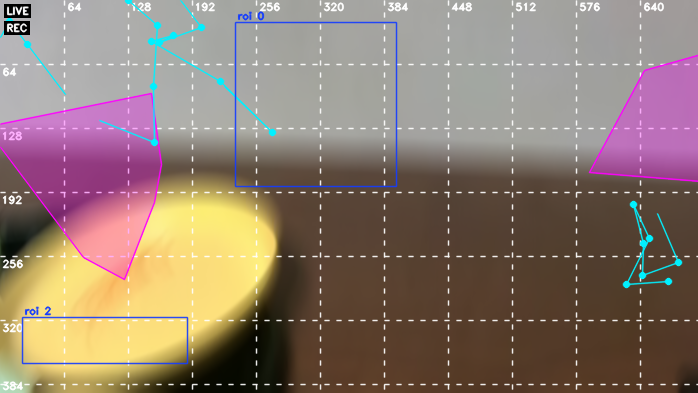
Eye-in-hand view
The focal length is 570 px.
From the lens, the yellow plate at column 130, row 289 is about 38.4 cm away.
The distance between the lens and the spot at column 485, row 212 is 51.2 cm.
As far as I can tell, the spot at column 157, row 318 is 35.8 cm from the camera.
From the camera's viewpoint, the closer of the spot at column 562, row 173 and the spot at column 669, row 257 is the spot at column 669, row 257.
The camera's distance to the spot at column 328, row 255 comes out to 45.3 cm.
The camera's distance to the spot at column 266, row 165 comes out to 60.5 cm.
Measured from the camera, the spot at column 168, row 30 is 58.8 cm away.
